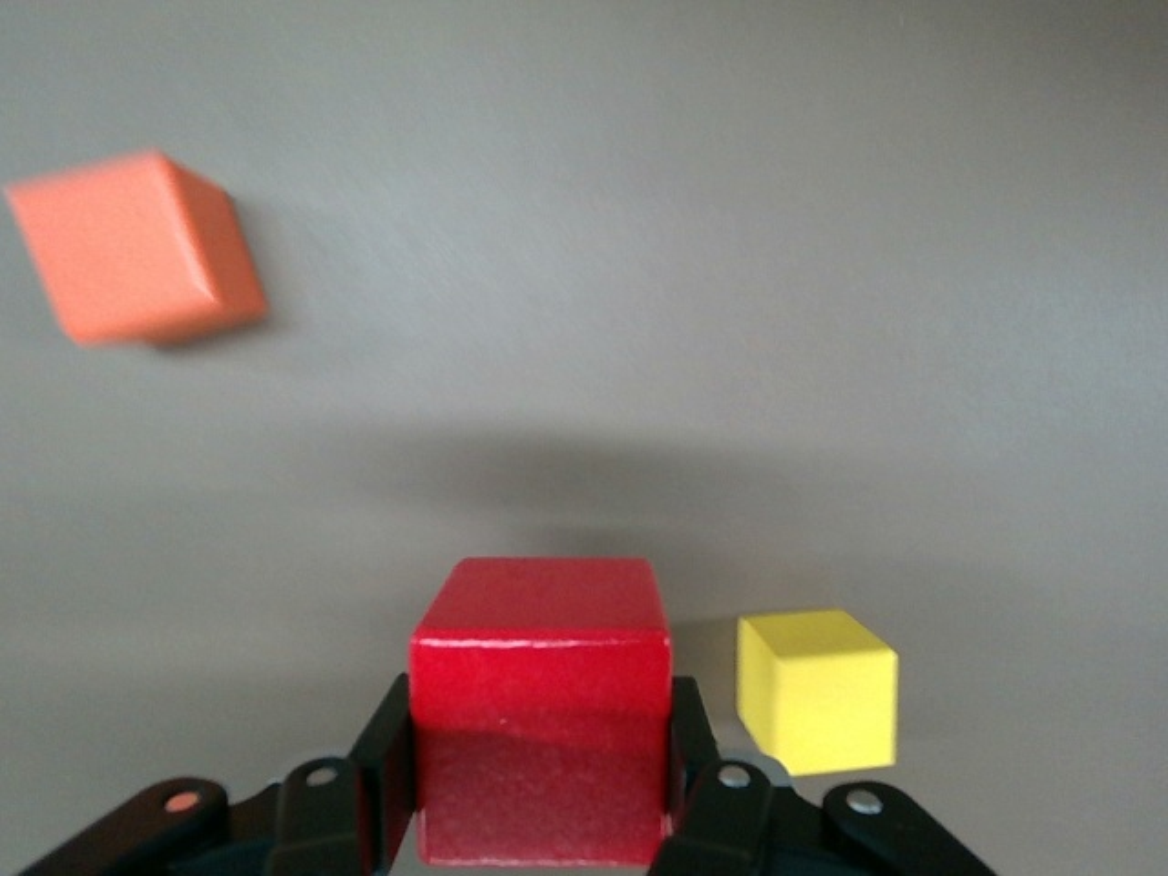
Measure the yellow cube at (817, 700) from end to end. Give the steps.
True size ≈ 6.7 cm
Edge pixels: (817, 612), (817, 772)
Size in the image = 772 - 612 = 160 px
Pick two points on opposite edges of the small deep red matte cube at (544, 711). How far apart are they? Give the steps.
True size ≈ 5.0 cm
Edge pixels: (411, 711), (668, 711)
Size in the image = 668 - 411 = 257 px
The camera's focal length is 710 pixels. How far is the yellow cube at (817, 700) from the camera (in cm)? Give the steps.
Distance = focal length × true size / size in the image = 710 × 6.7 / 160 = 29.7 cm
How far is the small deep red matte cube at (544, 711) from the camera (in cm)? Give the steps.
Distance = focal length × true size / size in the image = 710 × 5.0 / 257 = 13.8 cm
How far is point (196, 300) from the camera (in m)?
0.23
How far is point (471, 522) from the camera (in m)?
0.30
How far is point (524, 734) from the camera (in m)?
0.14
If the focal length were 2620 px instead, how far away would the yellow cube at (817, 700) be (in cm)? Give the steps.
Distance = focal length × true size / size in the image = 2620 × 6.7 / 160 = 109.7 cm
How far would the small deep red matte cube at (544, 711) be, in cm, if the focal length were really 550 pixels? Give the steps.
Distance = focal length × true size / size in the image = 550 × 5.0 / 257 = 10.7 cm
